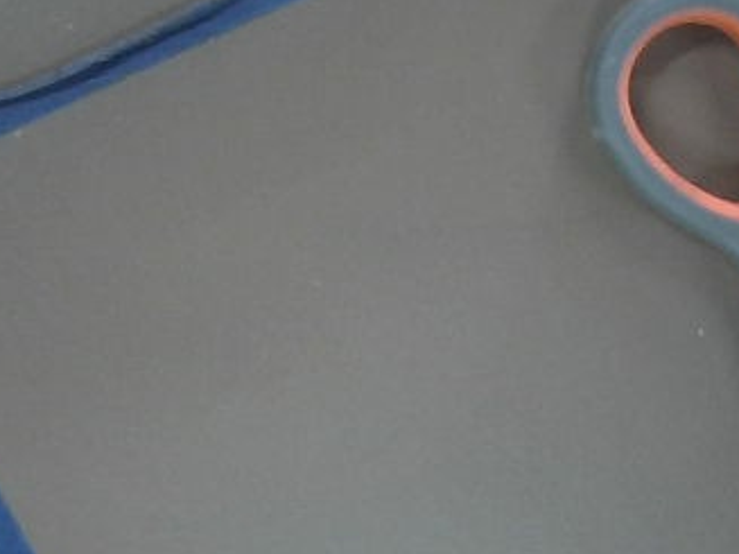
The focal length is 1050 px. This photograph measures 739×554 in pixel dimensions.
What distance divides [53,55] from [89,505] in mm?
93

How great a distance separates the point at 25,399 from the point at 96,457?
0.062 feet

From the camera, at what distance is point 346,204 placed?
0.702ft

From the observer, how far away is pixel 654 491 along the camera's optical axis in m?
0.22

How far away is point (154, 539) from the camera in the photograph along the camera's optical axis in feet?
0.74

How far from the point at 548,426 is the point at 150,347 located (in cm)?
8.5

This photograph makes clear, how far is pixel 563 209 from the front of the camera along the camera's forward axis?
213mm

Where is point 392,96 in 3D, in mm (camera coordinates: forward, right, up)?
(210, 5, 36)

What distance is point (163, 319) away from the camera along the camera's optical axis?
21.9cm

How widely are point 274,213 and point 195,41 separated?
0.04 meters

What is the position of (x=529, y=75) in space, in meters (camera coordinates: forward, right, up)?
(0.209, 0.032, 0.040)

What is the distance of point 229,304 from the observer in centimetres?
21.8

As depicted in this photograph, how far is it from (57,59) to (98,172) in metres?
0.02

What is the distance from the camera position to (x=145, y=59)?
210 mm

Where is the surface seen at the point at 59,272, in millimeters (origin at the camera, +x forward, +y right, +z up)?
(218, -63, 1)

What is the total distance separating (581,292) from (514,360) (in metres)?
0.02

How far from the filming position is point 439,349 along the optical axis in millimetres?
219

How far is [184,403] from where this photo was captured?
222mm
